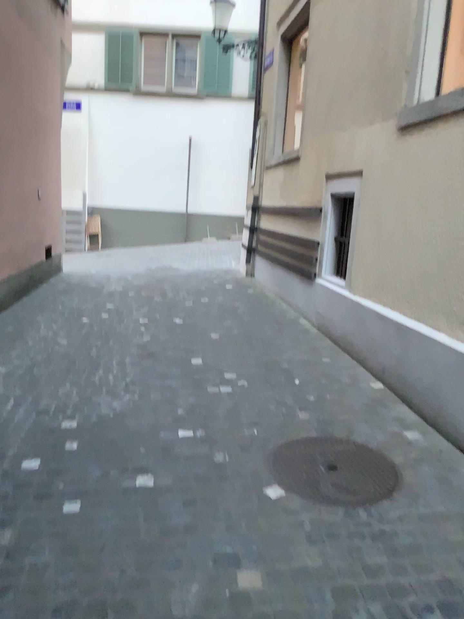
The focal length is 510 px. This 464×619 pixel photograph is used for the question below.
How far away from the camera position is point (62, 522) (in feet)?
7.60

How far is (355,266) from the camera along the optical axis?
4762 mm

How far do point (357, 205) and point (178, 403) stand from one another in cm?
245

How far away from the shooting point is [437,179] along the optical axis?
3418 mm

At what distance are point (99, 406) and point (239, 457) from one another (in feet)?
3.92

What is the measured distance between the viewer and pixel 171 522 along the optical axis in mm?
2332

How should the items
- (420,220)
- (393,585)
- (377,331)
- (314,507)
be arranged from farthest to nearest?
(377,331), (420,220), (314,507), (393,585)

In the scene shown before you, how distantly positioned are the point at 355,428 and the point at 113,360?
2.26 m

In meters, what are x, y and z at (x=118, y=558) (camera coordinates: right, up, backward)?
(-0.46, -1.04, -2.09)

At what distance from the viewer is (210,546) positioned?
2172 millimetres

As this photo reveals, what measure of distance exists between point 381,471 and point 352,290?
89.4 inches

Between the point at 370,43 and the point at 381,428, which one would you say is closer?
the point at 381,428

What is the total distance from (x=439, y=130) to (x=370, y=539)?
8.45ft

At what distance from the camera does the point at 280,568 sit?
80.7 inches

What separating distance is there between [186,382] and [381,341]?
1.61 metres

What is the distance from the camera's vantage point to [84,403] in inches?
144

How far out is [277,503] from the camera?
2.50 m

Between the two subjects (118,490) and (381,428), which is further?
(381,428)

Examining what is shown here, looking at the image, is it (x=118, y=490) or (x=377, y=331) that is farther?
(x=377, y=331)

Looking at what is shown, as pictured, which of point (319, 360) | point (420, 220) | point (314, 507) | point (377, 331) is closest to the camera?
point (314, 507)

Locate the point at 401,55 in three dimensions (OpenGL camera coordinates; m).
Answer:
(1.29, 1.88, -3.90)

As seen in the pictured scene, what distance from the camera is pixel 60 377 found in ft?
13.6

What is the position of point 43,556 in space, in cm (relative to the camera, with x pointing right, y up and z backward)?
(-77, -104, -210)
